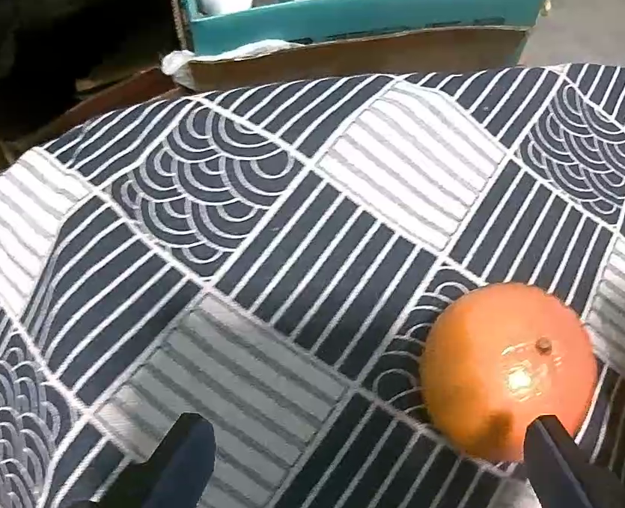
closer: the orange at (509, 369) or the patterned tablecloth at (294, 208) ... The orange.
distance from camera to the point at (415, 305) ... 0.195 m.
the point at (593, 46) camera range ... 0.914 m.
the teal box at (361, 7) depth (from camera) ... 0.348 m.
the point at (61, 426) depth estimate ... 0.145 m.
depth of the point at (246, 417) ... 0.167 m.
